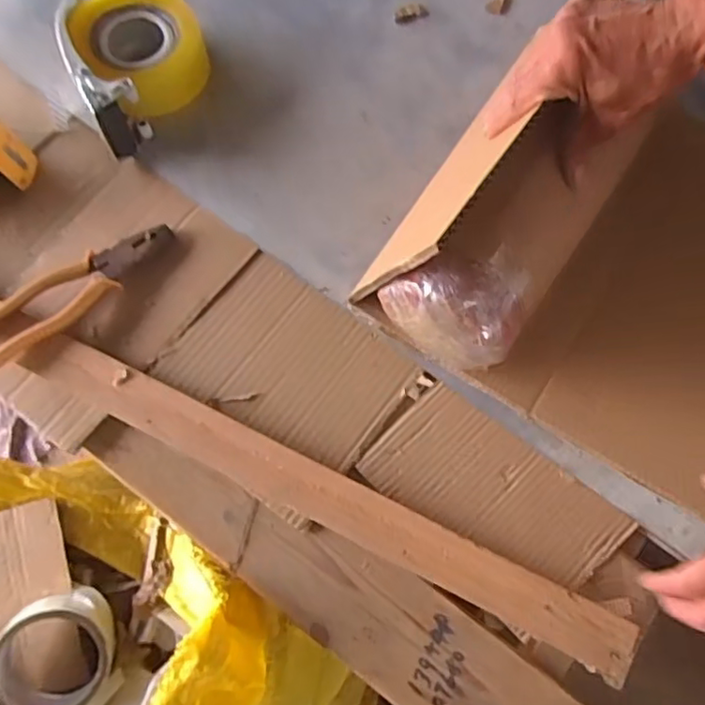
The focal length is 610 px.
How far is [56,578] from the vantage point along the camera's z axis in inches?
21.39

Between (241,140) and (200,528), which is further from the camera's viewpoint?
(241,140)

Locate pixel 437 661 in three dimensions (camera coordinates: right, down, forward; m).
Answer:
(0.070, 0.252, 0.482)

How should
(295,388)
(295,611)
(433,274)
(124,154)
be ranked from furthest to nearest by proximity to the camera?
(124,154)
(295,388)
(295,611)
(433,274)

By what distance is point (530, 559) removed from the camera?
0.49m

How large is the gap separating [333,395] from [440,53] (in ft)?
1.28

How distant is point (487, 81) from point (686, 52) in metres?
0.28

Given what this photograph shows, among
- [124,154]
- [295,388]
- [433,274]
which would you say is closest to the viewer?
[433,274]

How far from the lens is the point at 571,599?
0.47m

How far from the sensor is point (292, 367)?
560 millimetres

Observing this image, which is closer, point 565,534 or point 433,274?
point 433,274

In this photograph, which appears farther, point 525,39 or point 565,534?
point 525,39

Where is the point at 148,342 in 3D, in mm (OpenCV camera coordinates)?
(-185, -8, 573)

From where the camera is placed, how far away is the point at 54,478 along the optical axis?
1.892 feet

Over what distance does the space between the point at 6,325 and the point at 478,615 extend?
0.48 m

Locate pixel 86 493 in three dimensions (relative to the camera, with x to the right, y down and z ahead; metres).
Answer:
(-0.241, 0.130, 0.571)

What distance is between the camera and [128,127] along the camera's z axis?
633mm

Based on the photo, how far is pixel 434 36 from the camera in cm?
66.7

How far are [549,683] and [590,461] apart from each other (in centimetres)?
18.5

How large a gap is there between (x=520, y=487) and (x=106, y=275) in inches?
16.59

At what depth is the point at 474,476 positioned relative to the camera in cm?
52.3

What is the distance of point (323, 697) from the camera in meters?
0.75

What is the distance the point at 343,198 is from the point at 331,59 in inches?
6.65
